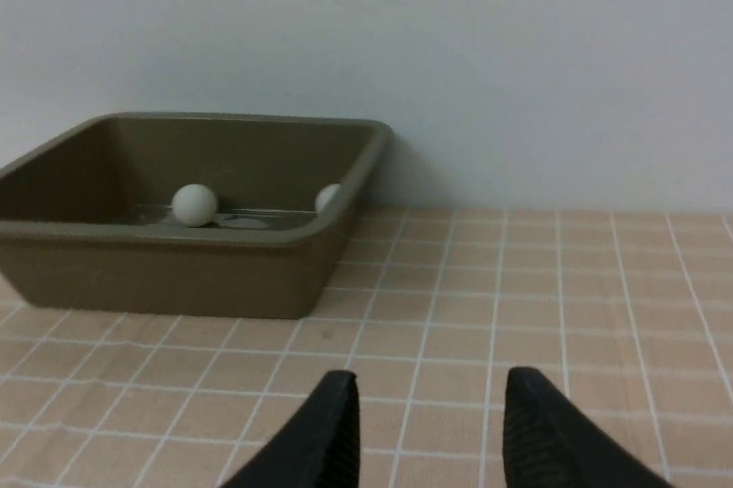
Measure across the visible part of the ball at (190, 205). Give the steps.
True size ≈ 4.1 cm
Edge pixels: (172, 205), (217, 205)
Apparent size = 217 - 172 = 45 px
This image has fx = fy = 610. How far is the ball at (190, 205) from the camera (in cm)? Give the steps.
Depth = focal length * true size / apparent size = 610 * 4.1 / 45 = 55.6 cm
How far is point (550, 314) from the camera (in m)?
0.461
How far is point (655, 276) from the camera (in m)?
0.499
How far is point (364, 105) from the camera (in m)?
0.578
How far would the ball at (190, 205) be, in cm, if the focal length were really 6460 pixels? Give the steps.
Depth = focal length * true size / apparent size = 6460 * 4.1 / 45 = 588.6 cm
